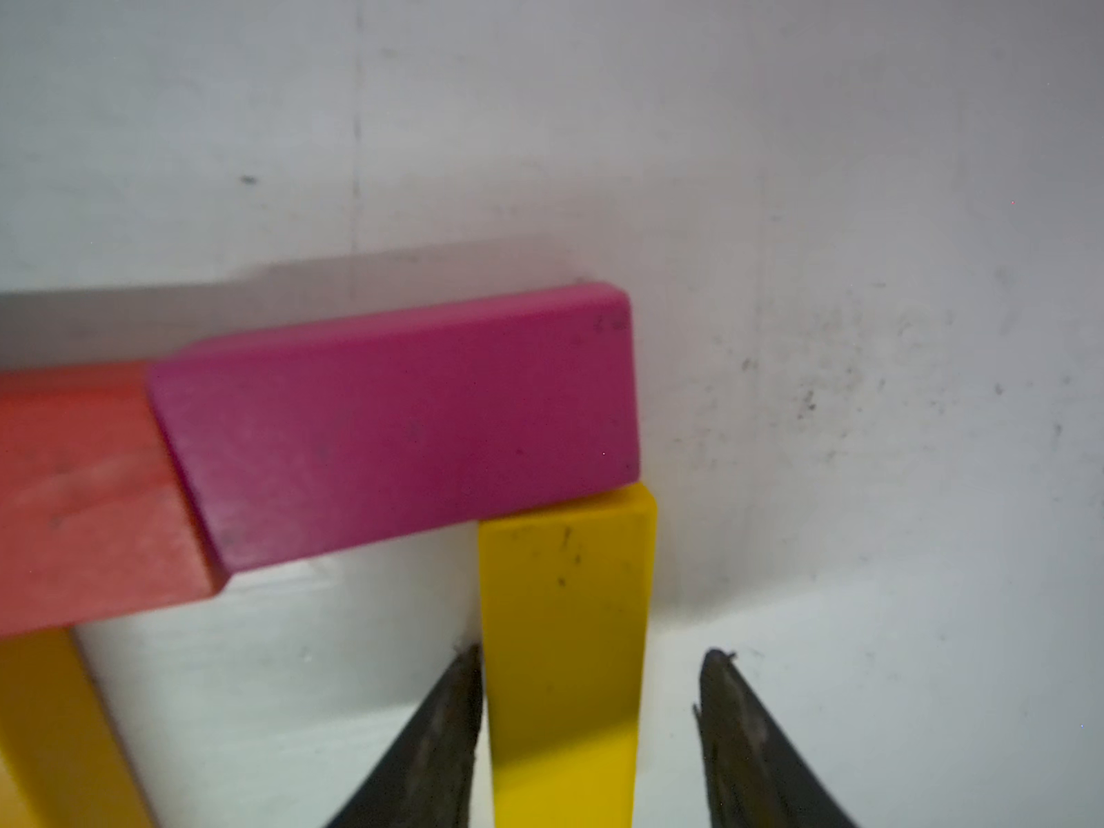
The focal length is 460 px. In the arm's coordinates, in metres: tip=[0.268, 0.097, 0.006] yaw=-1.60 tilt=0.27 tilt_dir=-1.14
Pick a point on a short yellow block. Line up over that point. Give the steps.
Short yellow block: at (564, 608)
Going straight down, the gripper lands at: (576, 678)
Error right in the picture ≈ -0.006 m
Error up in the picture ≈ 0.028 m
Picture right, in the arm's axes = (cos(yaw), sin(yaw)) = (cos(-1.60), sin(-1.60)) = (-0.029, -1.000)
Picture up, in the arm's axes = (-sin(yaw), cos(yaw)) = (1.000, -0.029)
Move = error right · picture right + error up · picture up = -0.006 · (-0.029, -1.000) + 0.028 · (1.000, -0.029) = (0.028, 0.005) m
Target = tip + move = (0.268, 0.097) + (0.028, 0.005) = (0.296, 0.102) m
Distance to move = √(0.028² + 0.005²) = 0.028 m
Already lined up (within 0.02 m)? 0.028 ≥ 0.02, so no
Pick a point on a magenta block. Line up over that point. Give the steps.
Magenta block: at (401, 423)
Going straight down, the gripper lands at: (576, 678)
Error right in the picture ≈ -0.027 m
Error up in the picture ≈ 0.059 m
Picture right, in the arm's axes = (cos(yaw), sin(yaw)) = (cos(-1.60), sin(-1.60)) = (-0.029, -1.000)
Picture up, in the arm's axes = (-sin(yaw), cos(yaw)) = (1.000, -0.029)
Move = error right · picture right + error up · picture up = -0.027 · (-0.029, -1.000) + 0.059 · (1.000, -0.029) = (0.060, 0.025) m
Target = tip + move = (0.268, 0.097) + (0.060, 0.025) = (0.328, 0.122) m
Distance to move = √(0.060² + 0.025²) = 0.065 m
Already lined up (within 0.02 m)? 0.065 ≥ 0.02, so no
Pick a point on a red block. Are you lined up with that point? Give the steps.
Red block: at (37, 495)
Going straight down, the gripper lands at: (576, 678)
Error right in the picture ≈ -0.065 m
Error up in the picture ≈ 0.054 m
Picture right, in the arm's axes = (cos(yaw), sin(yaw)) = (cos(-1.60), sin(-1.60)) = (-0.029, -1.000)
Picture up, in the arm's axes = (-sin(yaw), cos(yaw)) = (1.000, -0.029)
Move = error right · picture right + error up · picture up = -0.065 · (-0.029, -1.000) + 0.054 · (1.000, -0.029) = (0.056, 0.063) m
Target = tip + move = (0.268, 0.097) + (0.056, 0.063) = (0.324, 0.160) m
Distance to move = √(0.056² + 0.063²) = 0.084 m
Lined up (within 0.02 m)? 0.084 ≥ 0.02, so no
